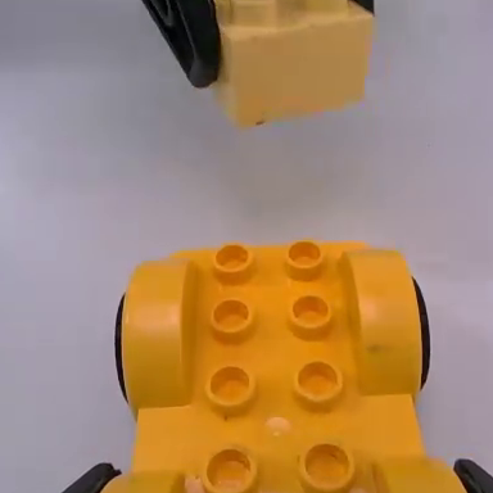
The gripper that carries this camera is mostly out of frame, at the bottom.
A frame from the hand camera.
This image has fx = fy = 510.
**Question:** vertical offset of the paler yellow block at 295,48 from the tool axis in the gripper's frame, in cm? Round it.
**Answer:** Up 8 centimetres.

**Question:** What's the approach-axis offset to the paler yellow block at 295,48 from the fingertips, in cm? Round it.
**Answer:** Approximately 5 centimetres.

